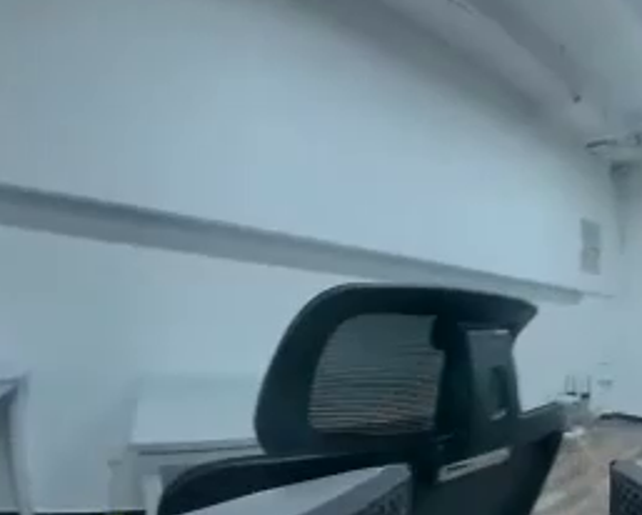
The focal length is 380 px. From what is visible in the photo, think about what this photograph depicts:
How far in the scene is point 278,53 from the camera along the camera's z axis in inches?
79.66

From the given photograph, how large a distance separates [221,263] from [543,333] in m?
2.499

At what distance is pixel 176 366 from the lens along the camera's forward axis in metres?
1.888

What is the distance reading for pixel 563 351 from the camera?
111.27 inches

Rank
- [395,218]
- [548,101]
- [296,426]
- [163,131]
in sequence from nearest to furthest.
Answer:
[296,426] → [163,131] → [395,218] → [548,101]

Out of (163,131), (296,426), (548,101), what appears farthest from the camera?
(548,101)

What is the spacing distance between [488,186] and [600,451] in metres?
2.385

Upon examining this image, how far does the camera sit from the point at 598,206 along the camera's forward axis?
3039 mm

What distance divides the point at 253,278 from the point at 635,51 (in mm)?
3045

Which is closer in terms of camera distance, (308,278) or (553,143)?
(308,278)

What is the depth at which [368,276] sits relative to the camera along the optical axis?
2.221m

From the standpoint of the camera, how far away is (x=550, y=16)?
2074mm

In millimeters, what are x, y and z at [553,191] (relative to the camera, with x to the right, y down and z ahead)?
(1915, -616, 2786)

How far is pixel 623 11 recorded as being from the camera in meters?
1.731

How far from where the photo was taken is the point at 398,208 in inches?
88.27

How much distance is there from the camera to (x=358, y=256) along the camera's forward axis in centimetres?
220.5

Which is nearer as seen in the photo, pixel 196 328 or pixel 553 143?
pixel 196 328

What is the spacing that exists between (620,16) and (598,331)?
9.635ft

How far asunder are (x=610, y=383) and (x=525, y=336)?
153.7cm

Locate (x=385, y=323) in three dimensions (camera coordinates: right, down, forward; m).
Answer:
(0.057, 0.061, 0.347)

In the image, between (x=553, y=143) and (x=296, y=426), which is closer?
(x=296, y=426)

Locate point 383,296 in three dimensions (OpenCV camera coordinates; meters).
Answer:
(0.055, 0.035, 0.348)

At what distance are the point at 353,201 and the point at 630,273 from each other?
3.093 m
